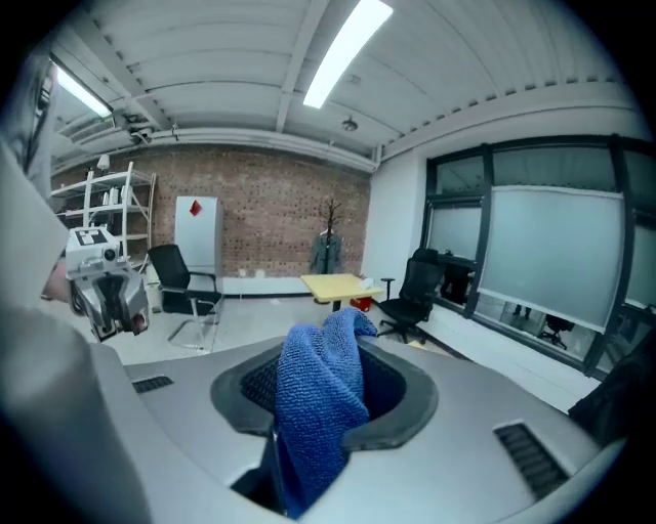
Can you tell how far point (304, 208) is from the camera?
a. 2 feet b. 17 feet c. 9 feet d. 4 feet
c. 9 feet

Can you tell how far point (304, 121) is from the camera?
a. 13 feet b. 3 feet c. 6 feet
c. 6 feet

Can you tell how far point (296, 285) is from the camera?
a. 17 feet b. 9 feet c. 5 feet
b. 9 feet

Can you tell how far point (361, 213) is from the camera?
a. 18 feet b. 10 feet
b. 10 feet

